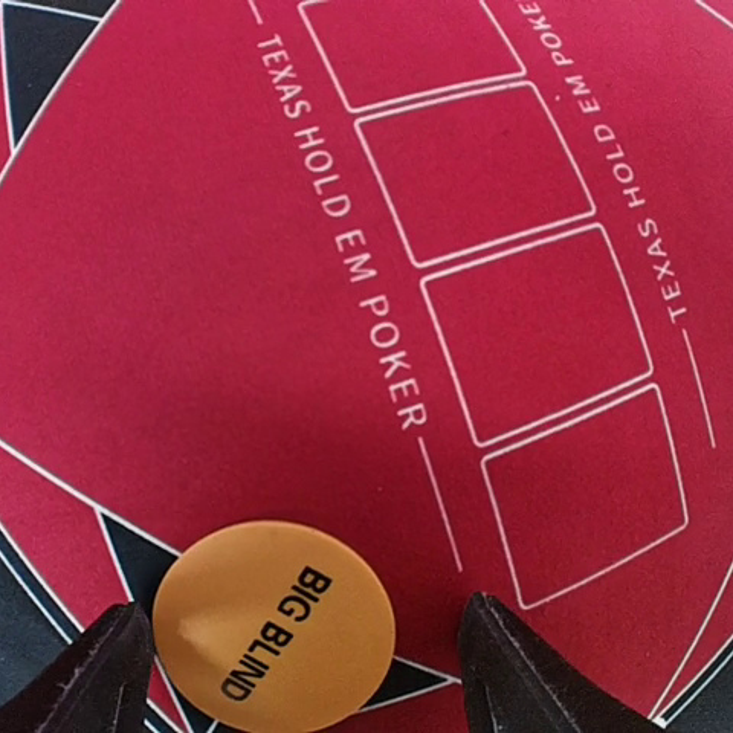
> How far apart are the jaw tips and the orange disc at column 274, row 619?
0.3 inches
